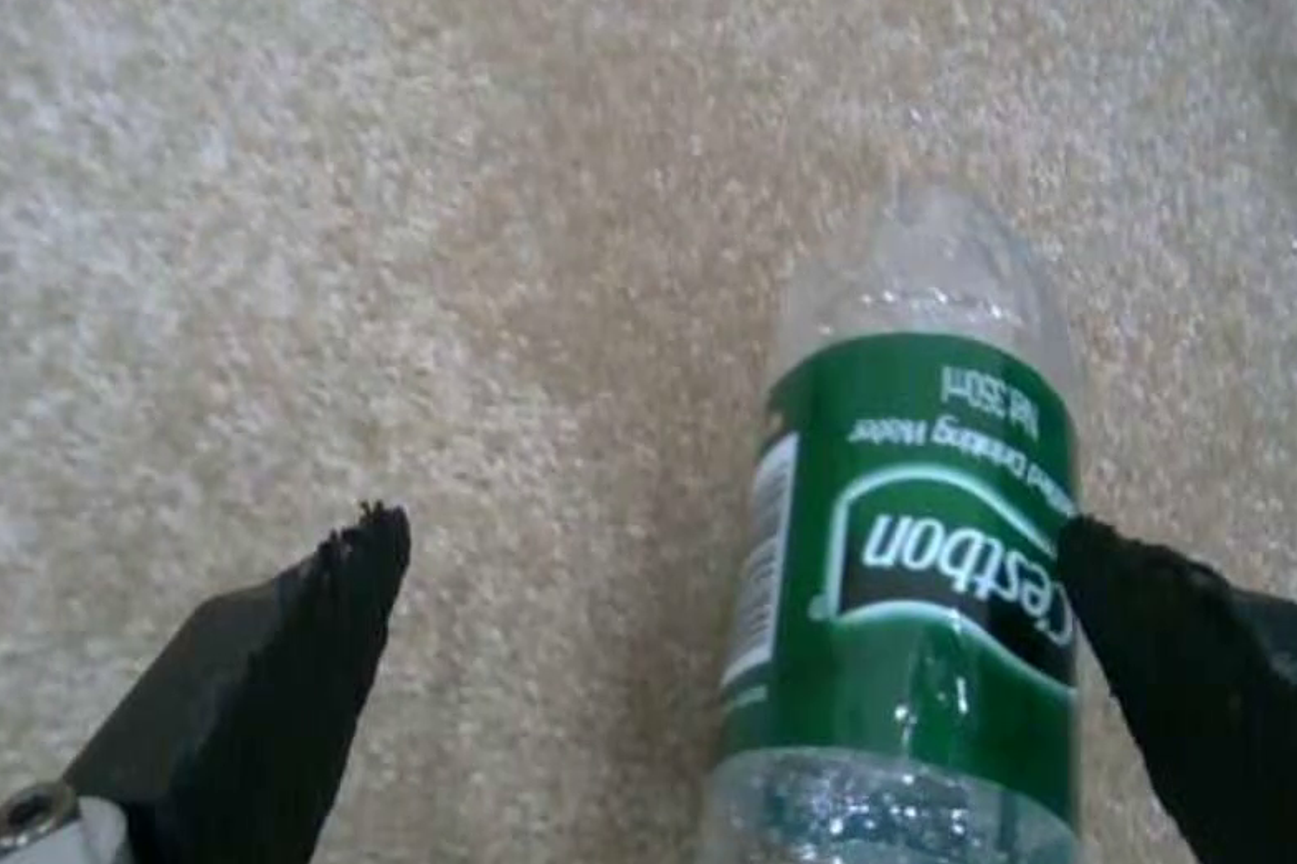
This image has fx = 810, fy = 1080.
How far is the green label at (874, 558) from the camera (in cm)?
12.4
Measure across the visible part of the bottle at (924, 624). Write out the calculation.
Real size ≈ 5.2 cm
Edge pixels: (734, 624), (1073, 624)
Size in pixels = 1073 - 734 = 339 px
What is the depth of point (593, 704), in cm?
16.4
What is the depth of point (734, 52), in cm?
23.7
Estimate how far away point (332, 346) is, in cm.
18.1
